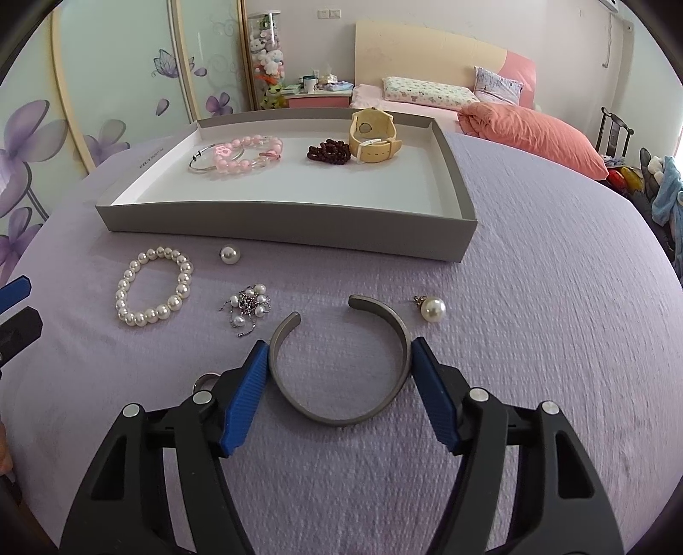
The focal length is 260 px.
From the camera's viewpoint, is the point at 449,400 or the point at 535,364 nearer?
the point at 449,400

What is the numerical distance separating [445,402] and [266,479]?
0.268ft

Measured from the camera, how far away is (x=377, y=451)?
94 mm

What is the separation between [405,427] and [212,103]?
1917 mm

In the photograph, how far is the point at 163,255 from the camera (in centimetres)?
16.4

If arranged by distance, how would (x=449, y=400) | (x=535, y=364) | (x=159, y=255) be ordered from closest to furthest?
(x=449, y=400) → (x=535, y=364) → (x=159, y=255)

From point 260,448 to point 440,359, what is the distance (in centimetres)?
9.5

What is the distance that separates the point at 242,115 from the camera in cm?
28.5

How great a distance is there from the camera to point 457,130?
3.600 ft

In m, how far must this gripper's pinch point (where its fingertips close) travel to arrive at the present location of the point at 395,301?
0.039

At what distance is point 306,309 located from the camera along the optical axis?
14.0cm

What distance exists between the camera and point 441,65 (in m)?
1.382

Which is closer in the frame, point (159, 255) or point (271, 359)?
point (271, 359)

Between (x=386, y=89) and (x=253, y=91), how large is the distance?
1156 millimetres

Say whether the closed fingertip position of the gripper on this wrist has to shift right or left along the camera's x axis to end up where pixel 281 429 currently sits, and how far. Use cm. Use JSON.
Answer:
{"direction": "left", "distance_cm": 2.8}

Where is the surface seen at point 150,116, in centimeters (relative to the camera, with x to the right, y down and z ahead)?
(-94.6, -80.0, 86.5)

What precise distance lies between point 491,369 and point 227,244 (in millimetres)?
181

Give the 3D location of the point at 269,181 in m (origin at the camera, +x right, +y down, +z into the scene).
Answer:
(-0.064, -0.085, 0.219)

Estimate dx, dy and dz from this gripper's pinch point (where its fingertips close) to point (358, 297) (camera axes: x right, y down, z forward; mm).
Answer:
(8, -26, 5)

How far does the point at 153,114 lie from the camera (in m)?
0.873

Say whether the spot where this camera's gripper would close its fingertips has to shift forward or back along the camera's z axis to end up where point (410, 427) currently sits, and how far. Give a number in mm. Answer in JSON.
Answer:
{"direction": "back", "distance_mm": 29}

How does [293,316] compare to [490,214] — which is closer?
[293,316]

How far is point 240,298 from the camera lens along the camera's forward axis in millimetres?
139

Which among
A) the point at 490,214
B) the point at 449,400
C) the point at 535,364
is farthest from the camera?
the point at 490,214

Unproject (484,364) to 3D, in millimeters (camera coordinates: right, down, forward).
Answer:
(74, 45, 116)

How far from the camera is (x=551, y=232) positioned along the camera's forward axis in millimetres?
182

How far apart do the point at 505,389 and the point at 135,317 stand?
0.217 meters
